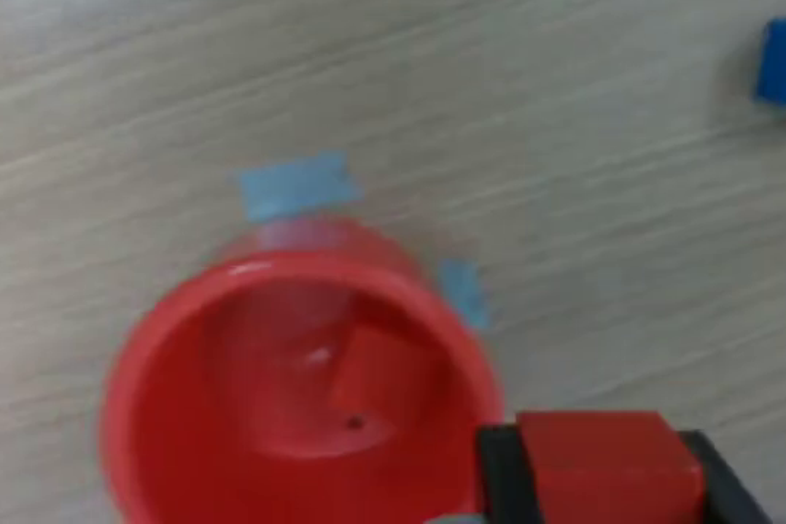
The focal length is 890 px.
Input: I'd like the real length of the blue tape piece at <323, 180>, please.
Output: ~33 mm
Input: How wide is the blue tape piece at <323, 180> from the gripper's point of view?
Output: ~16 mm
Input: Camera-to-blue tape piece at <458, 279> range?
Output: ~284 mm
